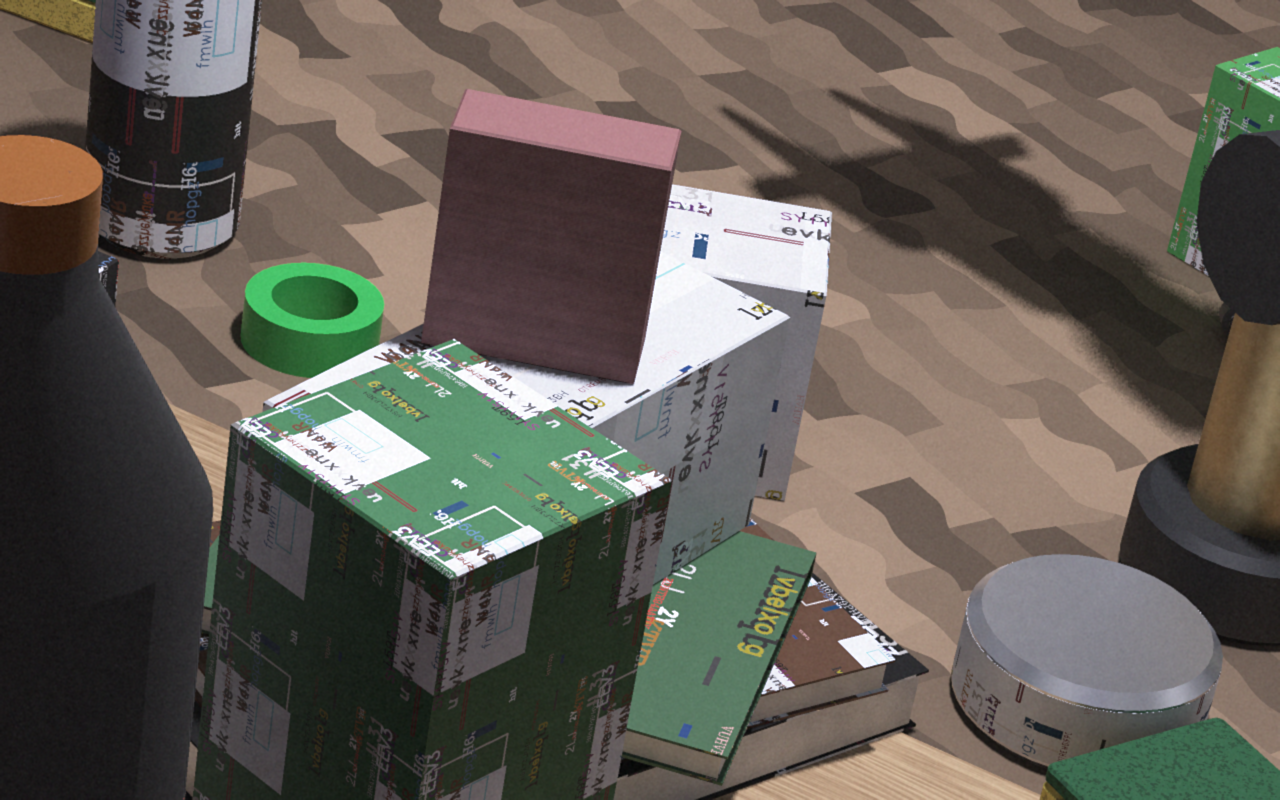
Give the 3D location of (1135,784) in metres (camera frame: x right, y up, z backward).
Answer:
(0.153, -0.119, -1.051)

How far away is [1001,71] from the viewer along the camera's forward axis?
1546 mm

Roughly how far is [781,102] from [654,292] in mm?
439

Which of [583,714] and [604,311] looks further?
[604,311]

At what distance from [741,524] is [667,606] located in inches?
2.09

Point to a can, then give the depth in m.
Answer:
[1081,657], 1.090 m

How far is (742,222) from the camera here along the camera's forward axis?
1.20 meters

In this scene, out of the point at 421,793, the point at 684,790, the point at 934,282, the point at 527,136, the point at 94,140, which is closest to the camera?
the point at 421,793

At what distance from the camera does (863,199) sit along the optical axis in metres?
1.42

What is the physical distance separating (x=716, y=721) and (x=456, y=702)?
23.1 centimetres

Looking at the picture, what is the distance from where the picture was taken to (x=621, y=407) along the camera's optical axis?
39.33 inches

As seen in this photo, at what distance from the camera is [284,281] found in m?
1.25

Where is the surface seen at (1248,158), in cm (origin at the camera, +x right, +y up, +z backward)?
(20.0, 7.9, -111.4)

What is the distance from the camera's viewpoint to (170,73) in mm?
1242

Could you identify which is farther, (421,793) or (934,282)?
(934,282)

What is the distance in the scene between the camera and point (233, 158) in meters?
1.28

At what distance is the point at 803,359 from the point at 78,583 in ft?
1.68

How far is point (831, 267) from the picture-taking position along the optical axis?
1.36 metres
